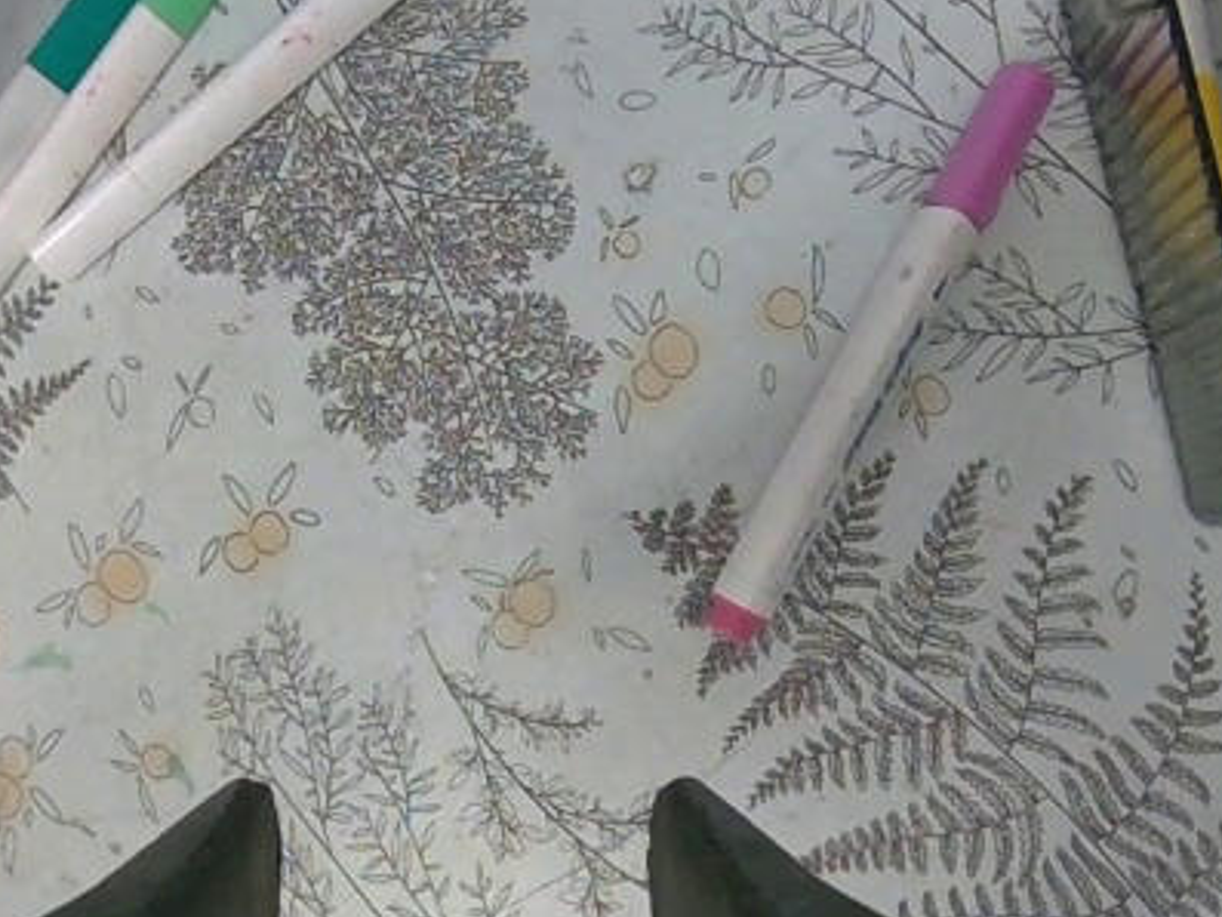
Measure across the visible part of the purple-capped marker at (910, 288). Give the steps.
Real size ~ 12.4 cm
Edge pixels: (717, 634), (1036, 65)
Size in the image = sqrt((1036 - 717)**2 + (634 - 65)**2) = 652 px
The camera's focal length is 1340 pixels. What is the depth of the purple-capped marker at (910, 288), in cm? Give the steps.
Depth = focal length * real size / size in the image = 1340 * 12.4 / 652 = 25.5 cm
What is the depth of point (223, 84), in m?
0.283
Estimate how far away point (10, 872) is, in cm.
31.5
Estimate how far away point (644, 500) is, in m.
0.280
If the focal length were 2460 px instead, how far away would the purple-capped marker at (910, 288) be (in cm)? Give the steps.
Depth = focal length * real size / size in the image = 2460 * 12.4 / 652 = 46.8 cm
